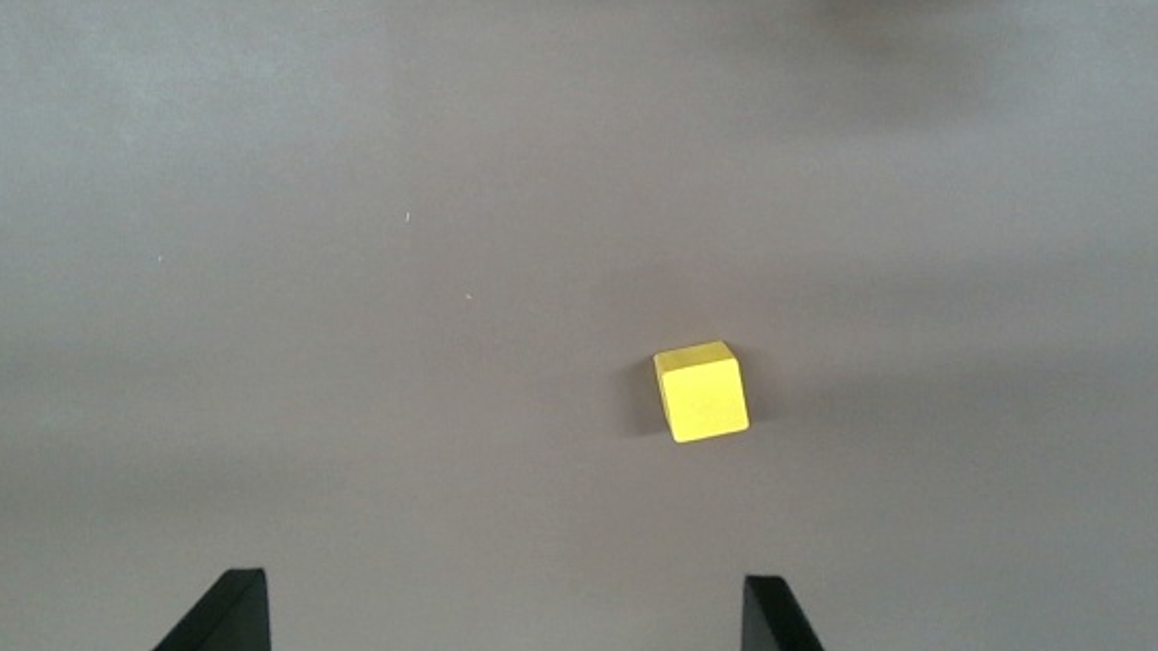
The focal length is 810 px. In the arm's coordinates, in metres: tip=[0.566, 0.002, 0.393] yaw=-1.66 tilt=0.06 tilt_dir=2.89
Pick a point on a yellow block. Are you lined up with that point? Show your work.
Yellow block: at (702, 393)
Where the gripper would land: (550, 289)
Gap right in the picture ≈ 0.098 m
Gap up in the picture ≈ -0.063 m
Picture right, in the arm's axes = (cos(yaw), sin(yaw)) = (cos(-1.66), sin(-1.66)) = (-0.089, -0.996)
Picture up, in the arm's axes = (-sin(yaw), cos(yaw)) = (0.996, -0.089)
Move = gap right × picture right + gap up × picture up = 0.098 × (-0.089, -0.996) + (-0.063) × (0.996, -0.089) = (-0.071, -0.092) m
Goal = tip + move = (0.566, 0.002) + (-0.071, -0.092) = (0.495, -0.090) m
Distance to move = √((-0.071)² + (-0.092)²) = 0.116 m
Lined up (within 0.02 m)? 0.116 ≥ 0.02, so no
